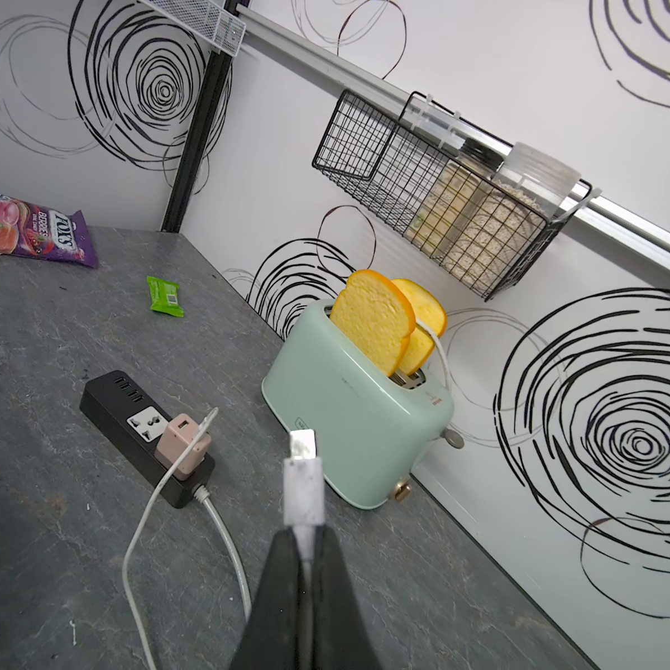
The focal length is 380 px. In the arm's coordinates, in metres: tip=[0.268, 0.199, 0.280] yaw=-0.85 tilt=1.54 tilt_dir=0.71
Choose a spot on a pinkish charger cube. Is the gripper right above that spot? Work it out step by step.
Pinkish charger cube: pixel (183, 446)
Spot straight below the gripper: (306, 547)
Error right in the picture ~ -0.034 m
Error up in the picture ~ 0.199 m
Picture right, in the arm's axes = (cos(yaw), sin(yaw)) = (cos(-0.85), sin(-0.85)) = (0.660, -0.751)
Picture up, in the arm's axes = (-sin(yaw), cos(yaw)) = (0.751, 0.660)
Move = error right * picture right + error up * picture up = -0.034 * (0.660, -0.751) + 0.199 * (0.751, 0.660) = (0.127, 0.157) m
Goal = tip + move = (0.268, 0.199) + (0.127, 0.157) = (0.395, 0.356) m
Length of the move = sqrt(0.127**2 + 0.157**2) = 0.202 m
Lined up (within 0.02 m)? 0.202 >= 0.02, so no
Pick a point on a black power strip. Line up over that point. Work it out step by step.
Black power strip: pixel (127, 406)
Spot straight below the gripper: (306, 547)
Error right in the picture ~ -0.104 m
Error up in the picture ~ 0.258 m
Picture right, in the arm's axes = (cos(yaw), sin(yaw)) = (cos(-0.85), sin(-0.85)) = (0.660, -0.751)
Picture up, in the arm's axes = (-sin(yaw), cos(yaw)) = (0.751, 0.660)
Move = error right * picture right + error up * picture up = -0.104 * (0.660, -0.751) + 0.258 * (0.751, 0.660) = (0.125, 0.248) m
Goal = tip + move = (0.268, 0.199) + (0.125, 0.248) = (0.393, 0.447) m
Length of the move = sqrt(0.125**2 + 0.248**2) = 0.278 m
Lined up before the move (within 0.02 m)? 0.278 >= 0.02, so no
